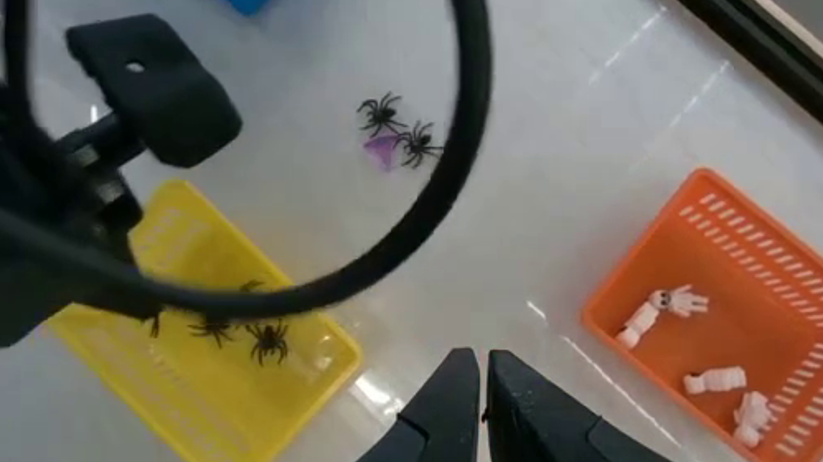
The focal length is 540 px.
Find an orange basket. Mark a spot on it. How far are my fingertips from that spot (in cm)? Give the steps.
Where the fingertips would meet: pixel (493, 381), depth ≈ 10.9 cm
Orange basket: pixel (794, 325), depth ≈ 34.6 cm
Forward = object depth - fingertip depth = 34.6 - 10.9 = 23.7 cm
Right of the fingertips ≈ 21.9 cm
Down from the fingertips ≈ 0.5 cm
Straight-line distance = sqrt(forward^2 + right^2 + down^2) = sqrt(23.7^2 + 21.9^2 + 0.5^2) = 32.3 cm
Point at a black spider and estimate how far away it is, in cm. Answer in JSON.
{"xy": [380, 109], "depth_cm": 36.0}
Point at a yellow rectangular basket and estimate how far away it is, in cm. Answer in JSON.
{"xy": [225, 406], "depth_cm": 34.8}
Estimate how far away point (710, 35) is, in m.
0.359
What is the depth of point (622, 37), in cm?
36.0
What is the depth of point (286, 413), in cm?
34.8
